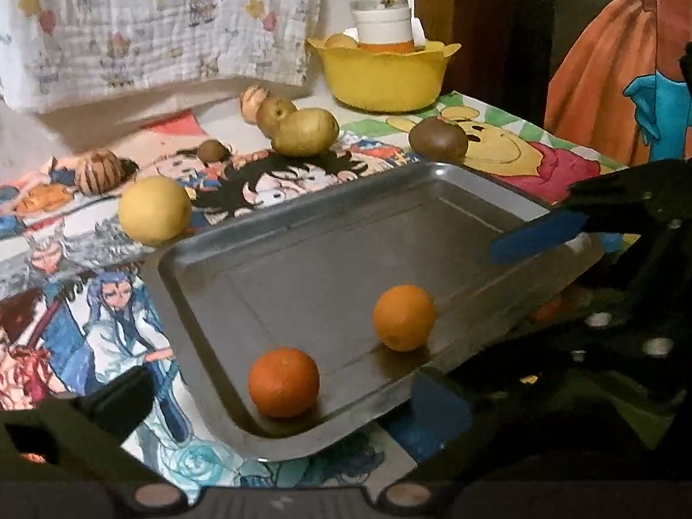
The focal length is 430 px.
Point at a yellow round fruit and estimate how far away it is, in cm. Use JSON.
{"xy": [155, 210], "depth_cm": 30.8}
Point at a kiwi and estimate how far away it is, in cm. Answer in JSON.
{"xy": [438, 138], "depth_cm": 40.7}
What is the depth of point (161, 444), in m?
0.195
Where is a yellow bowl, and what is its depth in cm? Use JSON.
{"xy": [383, 76], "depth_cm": 51.0}
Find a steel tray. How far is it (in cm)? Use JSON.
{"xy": [394, 208], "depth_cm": 35.5}
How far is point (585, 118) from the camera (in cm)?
61.9
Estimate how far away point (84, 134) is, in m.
0.484
